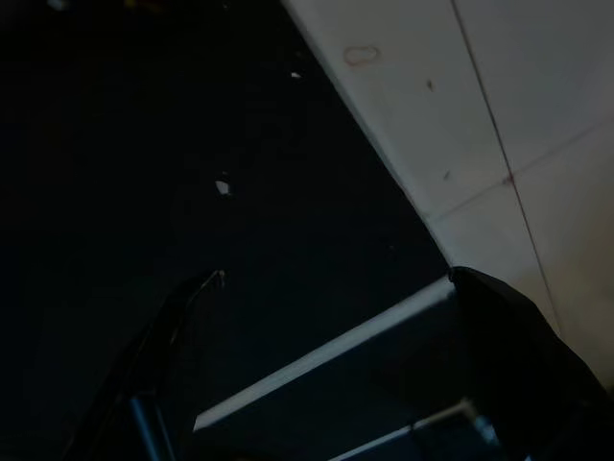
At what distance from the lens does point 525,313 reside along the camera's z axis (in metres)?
0.080

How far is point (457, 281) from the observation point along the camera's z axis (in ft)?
0.353

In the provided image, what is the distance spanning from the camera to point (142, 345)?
75 millimetres

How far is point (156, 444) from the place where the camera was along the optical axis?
0.224 ft

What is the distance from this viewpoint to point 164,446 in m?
0.070

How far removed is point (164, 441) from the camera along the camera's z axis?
69 mm
